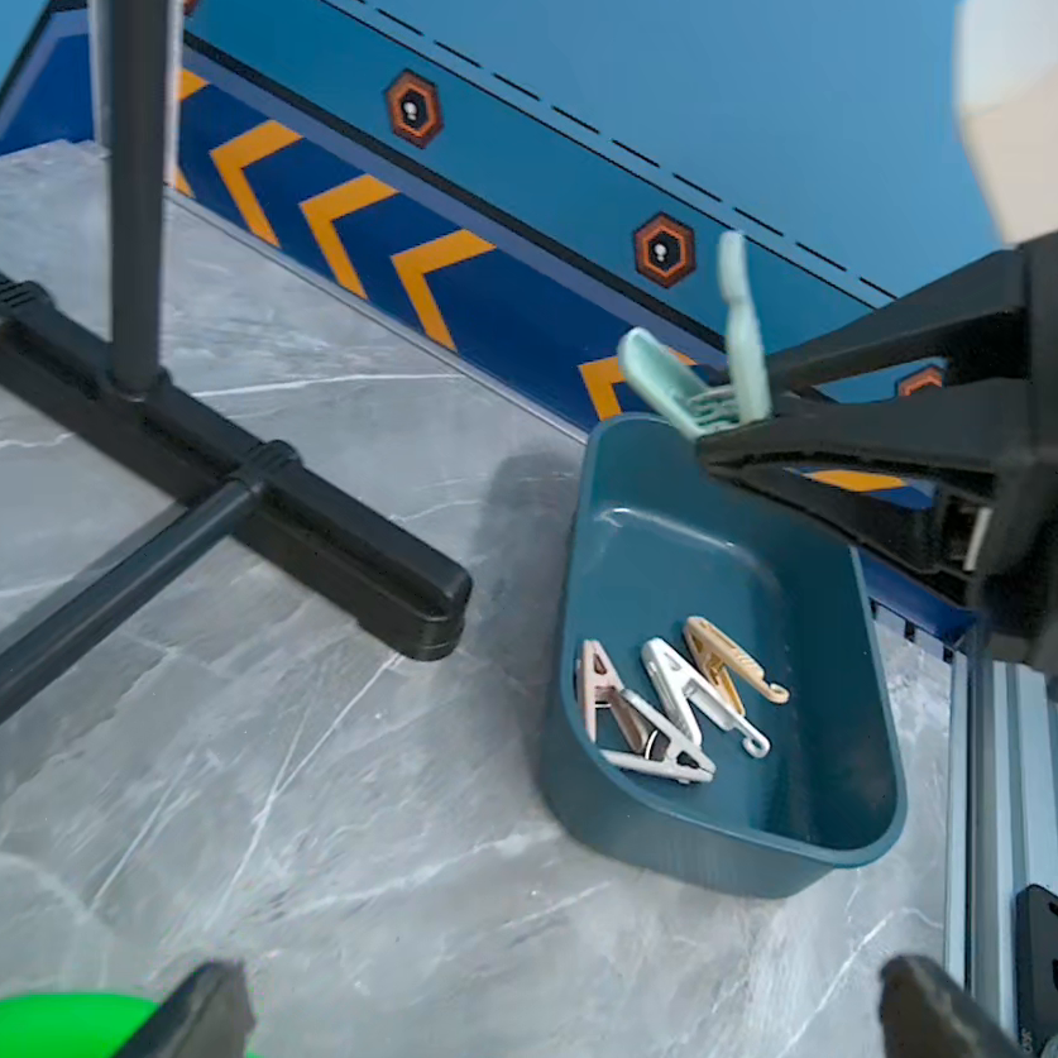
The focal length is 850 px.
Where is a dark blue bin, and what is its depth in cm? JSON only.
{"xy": [678, 545], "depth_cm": 53.6}
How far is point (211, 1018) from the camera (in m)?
0.081
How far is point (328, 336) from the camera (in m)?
0.562
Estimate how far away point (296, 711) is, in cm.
37.7
